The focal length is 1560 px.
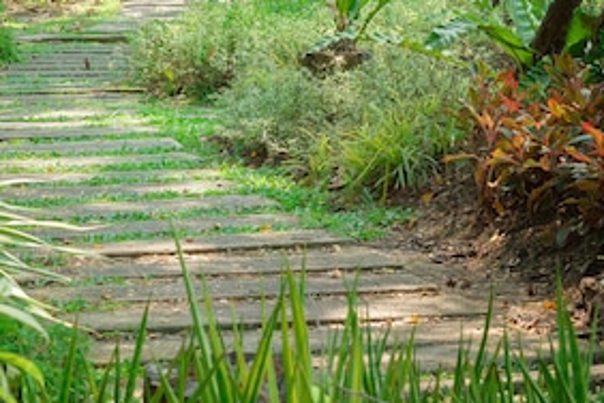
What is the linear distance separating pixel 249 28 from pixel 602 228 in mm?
5207

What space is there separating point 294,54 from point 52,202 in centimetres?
320

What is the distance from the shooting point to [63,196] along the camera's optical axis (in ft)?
24.5

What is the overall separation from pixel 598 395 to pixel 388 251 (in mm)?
2148

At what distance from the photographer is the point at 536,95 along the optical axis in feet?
24.5

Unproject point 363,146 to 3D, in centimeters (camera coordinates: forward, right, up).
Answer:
(803, 31, 28)

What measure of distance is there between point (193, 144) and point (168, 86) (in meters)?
2.04

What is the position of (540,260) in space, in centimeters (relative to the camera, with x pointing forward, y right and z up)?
(657, 98, -24)

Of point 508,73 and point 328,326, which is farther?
point 508,73

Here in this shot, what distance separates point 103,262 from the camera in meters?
6.37

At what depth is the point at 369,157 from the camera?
26.0 ft

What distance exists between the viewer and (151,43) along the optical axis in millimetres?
11337

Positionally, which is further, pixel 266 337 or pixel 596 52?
pixel 596 52

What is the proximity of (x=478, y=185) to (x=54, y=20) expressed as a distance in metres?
8.79

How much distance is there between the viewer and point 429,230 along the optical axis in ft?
24.0

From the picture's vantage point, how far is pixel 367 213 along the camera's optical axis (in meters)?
7.63

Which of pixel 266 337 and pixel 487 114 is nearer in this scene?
pixel 266 337

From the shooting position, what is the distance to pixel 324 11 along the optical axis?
11692mm

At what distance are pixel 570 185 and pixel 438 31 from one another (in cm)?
228

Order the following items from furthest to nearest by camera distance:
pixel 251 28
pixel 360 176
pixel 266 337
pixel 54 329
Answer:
1. pixel 251 28
2. pixel 360 176
3. pixel 54 329
4. pixel 266 337

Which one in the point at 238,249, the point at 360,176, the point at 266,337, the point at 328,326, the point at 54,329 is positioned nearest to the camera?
the point at 266,337

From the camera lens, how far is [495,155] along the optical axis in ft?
22.3

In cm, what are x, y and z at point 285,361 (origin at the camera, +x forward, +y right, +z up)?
(270, -3, -27)
